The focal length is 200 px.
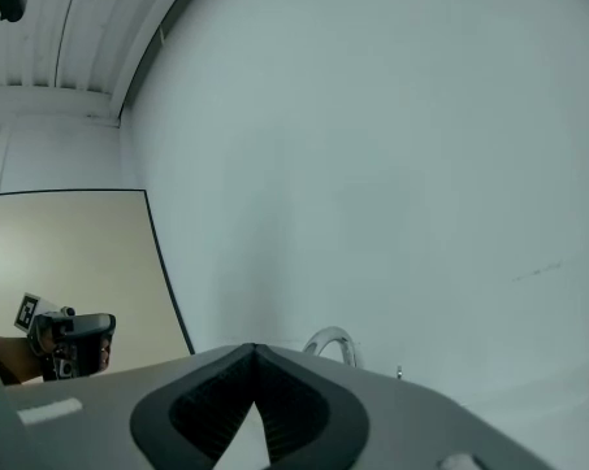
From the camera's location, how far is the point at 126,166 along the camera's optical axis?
1.142 metres

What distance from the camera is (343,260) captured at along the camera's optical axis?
39.8cm

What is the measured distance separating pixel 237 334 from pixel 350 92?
2.401 ft

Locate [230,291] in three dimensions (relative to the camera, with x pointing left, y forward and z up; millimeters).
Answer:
(202, 592, -182)

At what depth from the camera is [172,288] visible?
2.787ft

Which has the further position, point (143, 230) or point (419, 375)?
point (143, 230)

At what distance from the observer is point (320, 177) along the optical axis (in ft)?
1.368

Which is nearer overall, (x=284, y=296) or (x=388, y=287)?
(x=388, y=287)

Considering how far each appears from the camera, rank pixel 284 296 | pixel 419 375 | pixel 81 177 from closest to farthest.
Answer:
pixel 419 375 < pixel 284 296 < pixel 81 177

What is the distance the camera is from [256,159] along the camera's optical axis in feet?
1.661

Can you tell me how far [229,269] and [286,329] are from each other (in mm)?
257

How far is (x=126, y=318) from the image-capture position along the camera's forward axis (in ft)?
2.031

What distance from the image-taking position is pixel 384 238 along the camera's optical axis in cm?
35.6

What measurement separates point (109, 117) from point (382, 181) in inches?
86.47

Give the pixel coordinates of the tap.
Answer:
(329, 336)

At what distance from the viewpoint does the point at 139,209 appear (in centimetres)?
90.7

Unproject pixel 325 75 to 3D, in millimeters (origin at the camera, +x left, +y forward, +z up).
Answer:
(-83, 388, 358)

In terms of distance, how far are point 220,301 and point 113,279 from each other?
55.9 centimetres
